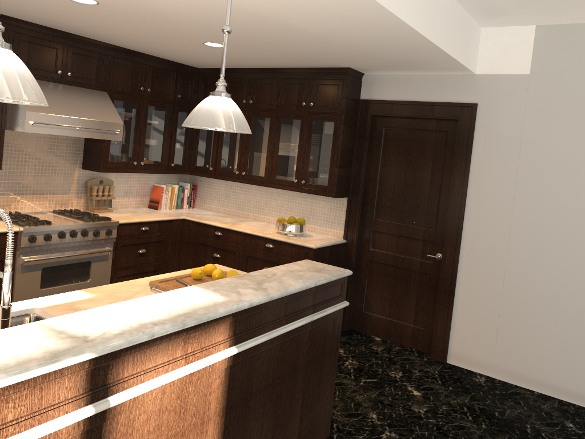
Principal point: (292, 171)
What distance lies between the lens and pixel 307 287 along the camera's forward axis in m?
2.54

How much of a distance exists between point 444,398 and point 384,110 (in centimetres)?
257

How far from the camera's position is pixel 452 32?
149 inches

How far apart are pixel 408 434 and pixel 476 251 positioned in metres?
1.75

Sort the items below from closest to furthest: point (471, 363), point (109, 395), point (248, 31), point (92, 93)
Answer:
point (109, 395) < point (248, 31) < point (471, 363) < point (92, 93)

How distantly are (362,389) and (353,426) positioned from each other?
56 cm

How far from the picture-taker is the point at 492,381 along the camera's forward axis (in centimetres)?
424

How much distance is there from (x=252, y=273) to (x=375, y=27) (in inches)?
68.4

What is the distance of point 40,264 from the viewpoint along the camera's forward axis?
4.21 meters

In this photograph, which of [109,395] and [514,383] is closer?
[109,395]

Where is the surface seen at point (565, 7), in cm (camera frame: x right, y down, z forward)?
(200, -120, 369)

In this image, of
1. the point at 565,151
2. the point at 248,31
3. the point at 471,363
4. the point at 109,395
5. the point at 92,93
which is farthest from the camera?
the point at 92,93

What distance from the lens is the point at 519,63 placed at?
4.26 meters

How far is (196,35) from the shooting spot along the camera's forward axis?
4073 millimetres

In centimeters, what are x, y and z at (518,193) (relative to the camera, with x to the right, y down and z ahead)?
(190, 18, 424)

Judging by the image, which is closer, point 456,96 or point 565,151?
point 565,151

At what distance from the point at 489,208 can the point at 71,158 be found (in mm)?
3981

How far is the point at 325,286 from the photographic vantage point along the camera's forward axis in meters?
2.74

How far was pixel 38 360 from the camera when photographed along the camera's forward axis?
1.41 metres

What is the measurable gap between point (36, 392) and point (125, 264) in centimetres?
369

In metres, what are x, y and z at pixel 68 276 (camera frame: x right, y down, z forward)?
(-1.98, 0.92, 4.46)

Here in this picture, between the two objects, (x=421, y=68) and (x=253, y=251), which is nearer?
(x=421, y=68)

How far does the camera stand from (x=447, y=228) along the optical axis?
14.9ft
